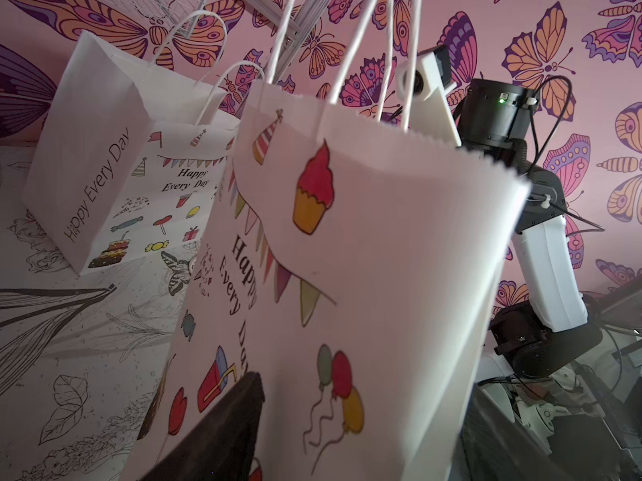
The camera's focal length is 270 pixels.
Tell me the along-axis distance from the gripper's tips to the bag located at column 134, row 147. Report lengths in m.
Roughly 0.26 meters ahead of the tips.
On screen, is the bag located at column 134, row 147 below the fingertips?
No.
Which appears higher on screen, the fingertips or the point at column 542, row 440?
In the picture, the fingertips appear higher than the point at column 542, row 440.
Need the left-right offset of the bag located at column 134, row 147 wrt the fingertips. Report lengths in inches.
Probably 10 inches to the left.
